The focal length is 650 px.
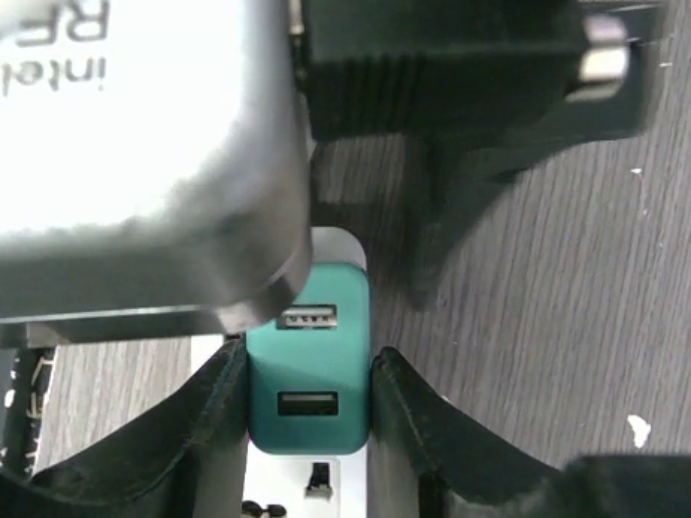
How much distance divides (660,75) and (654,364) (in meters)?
0.092

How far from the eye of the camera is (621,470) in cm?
3.3

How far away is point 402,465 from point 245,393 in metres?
0.041

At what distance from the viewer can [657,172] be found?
0.208 m

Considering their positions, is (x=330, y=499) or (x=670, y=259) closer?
(x=330, y=499)

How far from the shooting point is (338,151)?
0.683 feet

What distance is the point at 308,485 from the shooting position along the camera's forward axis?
17.6cm

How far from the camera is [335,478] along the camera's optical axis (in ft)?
0.585

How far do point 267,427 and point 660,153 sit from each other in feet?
0.507

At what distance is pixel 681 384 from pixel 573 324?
3.9cm

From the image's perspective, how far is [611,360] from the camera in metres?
0.208

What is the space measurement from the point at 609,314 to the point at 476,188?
97 millimetres

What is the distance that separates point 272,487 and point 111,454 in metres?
0.103

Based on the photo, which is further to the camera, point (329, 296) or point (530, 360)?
point (530, 360)

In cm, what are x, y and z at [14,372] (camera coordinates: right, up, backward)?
(-10.9, -3.7, -20.6)

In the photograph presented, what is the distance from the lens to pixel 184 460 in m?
0.079

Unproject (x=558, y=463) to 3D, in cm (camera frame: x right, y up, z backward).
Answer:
(6.8, -6.6, -20.8)

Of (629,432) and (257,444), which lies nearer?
(257,444)

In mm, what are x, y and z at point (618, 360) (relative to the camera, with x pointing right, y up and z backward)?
(87, -33, -208)

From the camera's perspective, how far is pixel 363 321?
0.433 feet

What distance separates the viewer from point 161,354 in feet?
0.676

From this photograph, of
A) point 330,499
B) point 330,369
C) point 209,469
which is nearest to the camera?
point 209,469

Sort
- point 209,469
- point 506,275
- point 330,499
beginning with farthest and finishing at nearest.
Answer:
point 506,275
point 330,499
point 209,469
